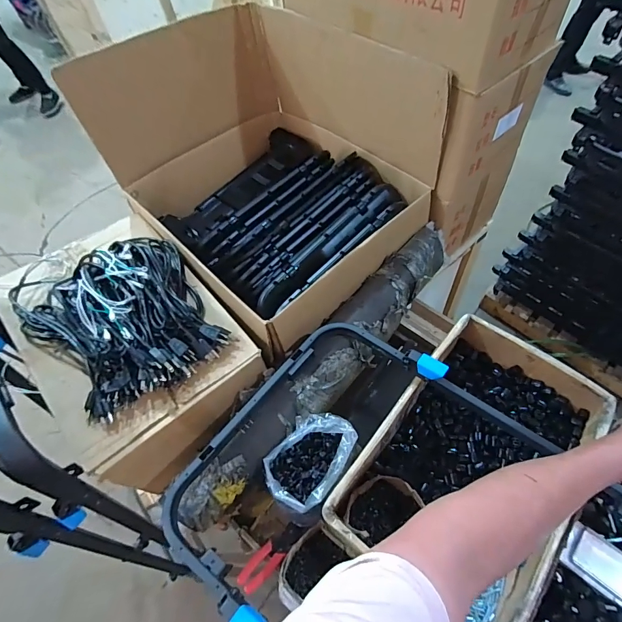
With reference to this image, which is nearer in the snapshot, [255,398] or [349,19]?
[255,398]

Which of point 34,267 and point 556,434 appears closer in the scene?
point 556,434

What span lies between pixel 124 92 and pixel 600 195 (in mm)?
1497

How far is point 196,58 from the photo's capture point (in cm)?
97.8

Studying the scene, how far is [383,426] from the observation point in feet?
2.270

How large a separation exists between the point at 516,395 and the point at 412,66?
734 mm

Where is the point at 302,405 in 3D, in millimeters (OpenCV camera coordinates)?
(-11, 189, 734)

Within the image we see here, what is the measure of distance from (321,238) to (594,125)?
917 millimetres

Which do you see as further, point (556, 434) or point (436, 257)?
point (436, 257)

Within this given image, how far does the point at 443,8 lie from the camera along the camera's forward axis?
66.1 cm

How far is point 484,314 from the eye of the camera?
1.833 meters

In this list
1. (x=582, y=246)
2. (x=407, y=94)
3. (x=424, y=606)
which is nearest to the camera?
(x=424, y=606)

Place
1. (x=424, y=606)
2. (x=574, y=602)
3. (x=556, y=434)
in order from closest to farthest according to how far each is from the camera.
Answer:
(x=424, y=606), (x=574, y=602), (x=556, y=434)

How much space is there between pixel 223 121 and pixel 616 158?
1152mm

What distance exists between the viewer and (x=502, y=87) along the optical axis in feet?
2.449

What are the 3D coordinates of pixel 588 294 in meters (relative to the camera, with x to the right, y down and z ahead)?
(1.211, -0.066, 1.489)

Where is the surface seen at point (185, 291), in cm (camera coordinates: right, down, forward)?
(-26.0, -3.8, 85.2)

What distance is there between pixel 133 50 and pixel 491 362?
1.044 meters

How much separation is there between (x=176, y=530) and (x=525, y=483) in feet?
1.720

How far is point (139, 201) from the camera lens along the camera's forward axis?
1053mm

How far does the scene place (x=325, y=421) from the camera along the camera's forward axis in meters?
0.715

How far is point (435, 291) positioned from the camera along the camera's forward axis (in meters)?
1.441

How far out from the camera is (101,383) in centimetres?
72.0
